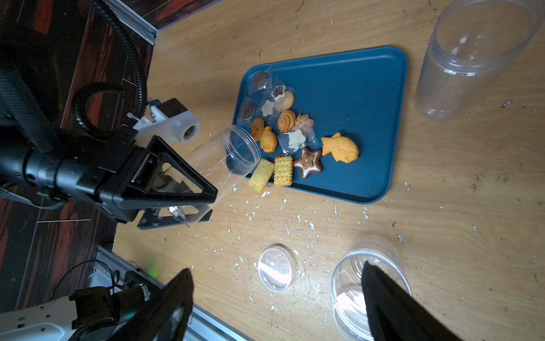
Judging by eye, pixel column 478, row 205 is 218 mm from the camera.
The distance from the camera to pixel column 233, row 280 comes out to 365 mm.
The camera is separated from pixel column 279, row 82 by 375 mm.
The real-world distance between pixel column 478, row 205 and pixel column 279, row 82 is approximately 339 mm.
Taking depth into account, pixel column 470, row 66 and pixel column 406, row 234 are 182 mm apart.
